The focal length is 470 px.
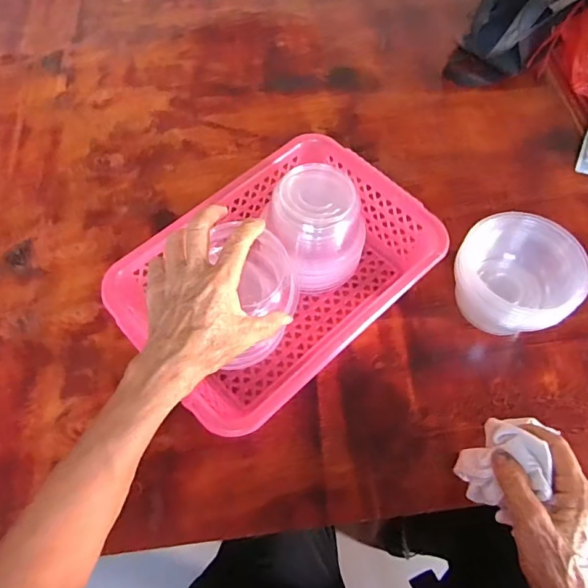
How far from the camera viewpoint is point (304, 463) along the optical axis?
0.452m

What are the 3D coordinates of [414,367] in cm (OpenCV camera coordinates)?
(13.1, 7.9, 51.0)

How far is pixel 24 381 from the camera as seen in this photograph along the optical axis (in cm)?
49.8

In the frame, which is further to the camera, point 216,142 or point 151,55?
point 151,55

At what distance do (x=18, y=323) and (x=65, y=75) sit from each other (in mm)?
413

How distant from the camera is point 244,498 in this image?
0.443m

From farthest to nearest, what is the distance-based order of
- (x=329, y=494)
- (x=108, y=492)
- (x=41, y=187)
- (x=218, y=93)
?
(x=218, y=93)
(x=41, y=187)
(x=329, y=494)
(x=108, y=492)

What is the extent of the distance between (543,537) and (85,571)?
0.324 m

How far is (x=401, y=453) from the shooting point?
461 millimetres

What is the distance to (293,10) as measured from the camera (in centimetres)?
77.3

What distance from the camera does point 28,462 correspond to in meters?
0.464

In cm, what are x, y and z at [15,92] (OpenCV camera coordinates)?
(-41.4, -29.9, 69.8)

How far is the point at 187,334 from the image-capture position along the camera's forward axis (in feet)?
1.124

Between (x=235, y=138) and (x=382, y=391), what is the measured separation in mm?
393

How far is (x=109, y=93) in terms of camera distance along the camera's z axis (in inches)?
27.36

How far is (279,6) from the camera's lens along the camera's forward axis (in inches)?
30.58

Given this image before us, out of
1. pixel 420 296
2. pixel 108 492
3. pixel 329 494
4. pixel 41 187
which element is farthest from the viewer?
pixel 41 187

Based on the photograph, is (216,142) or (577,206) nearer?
(577,206)

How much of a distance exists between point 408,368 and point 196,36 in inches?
23.75

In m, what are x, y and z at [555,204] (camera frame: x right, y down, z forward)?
(0.322, -0.110, 0.578)

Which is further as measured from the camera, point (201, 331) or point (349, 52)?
point (349, 52)

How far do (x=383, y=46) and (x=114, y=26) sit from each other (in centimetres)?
42.9

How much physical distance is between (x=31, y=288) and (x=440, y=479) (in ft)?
1.617
